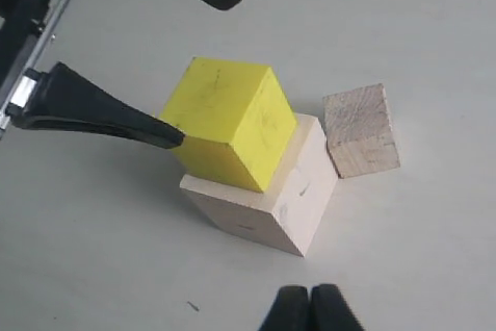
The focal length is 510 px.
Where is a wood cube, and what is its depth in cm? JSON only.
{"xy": [280, 219], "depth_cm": 35.0}
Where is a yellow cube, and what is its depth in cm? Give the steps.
Pixel: (229, 107)
Edge pixels: (173, 93), (286, 146)
Size in pixels = sqrt((286 - 173)^2 + (146 - 93)^2) = 125 px
True size: about 8.2 cm
Depth = focal length * true size / size in pixels = 510 * 8.2 / 125 = 33.5 cm
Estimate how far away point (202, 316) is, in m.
0.405
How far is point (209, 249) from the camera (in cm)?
43.5
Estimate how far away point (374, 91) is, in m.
0.404
